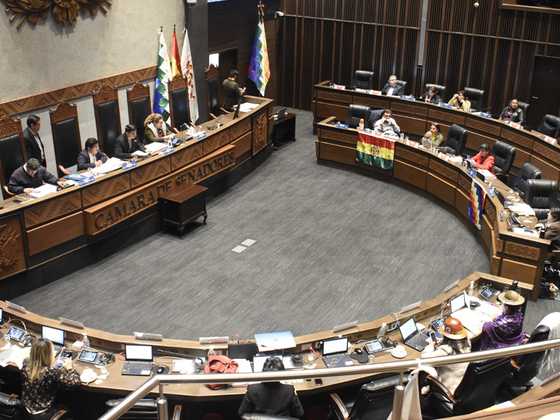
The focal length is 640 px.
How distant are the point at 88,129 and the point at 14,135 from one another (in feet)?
6.29

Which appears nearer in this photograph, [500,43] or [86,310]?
[86,310]

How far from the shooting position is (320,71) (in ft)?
47.2

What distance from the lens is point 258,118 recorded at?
10.9 meters

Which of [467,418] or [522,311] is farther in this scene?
[522,311]

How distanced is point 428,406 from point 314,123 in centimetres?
862

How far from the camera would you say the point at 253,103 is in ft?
36.9

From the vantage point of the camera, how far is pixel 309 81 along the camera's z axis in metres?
14.5

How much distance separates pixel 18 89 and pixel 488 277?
6208 millimetres

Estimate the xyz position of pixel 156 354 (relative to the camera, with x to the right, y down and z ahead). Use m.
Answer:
(-0.98, 1.15, 5.14)

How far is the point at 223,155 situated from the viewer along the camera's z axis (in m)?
9.72

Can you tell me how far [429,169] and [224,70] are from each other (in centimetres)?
500

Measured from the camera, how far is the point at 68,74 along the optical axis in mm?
9083

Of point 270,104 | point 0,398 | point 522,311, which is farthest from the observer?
point 270,104

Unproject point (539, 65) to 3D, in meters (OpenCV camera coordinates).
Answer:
(4.76, -2.64, 11.80)

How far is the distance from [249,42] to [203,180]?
483cm

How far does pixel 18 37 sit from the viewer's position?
8218mm

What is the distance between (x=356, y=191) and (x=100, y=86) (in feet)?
14.0

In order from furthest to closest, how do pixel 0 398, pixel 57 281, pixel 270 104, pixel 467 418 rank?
pixel 270 104, pixel 57 281, pixel 0 398, pixel 467 418

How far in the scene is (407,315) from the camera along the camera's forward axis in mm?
5649

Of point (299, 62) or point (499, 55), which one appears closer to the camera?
point (499, 55)

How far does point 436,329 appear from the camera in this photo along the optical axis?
555 cm

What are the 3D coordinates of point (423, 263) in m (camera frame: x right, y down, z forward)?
(1.78, 0.67, 8.00)
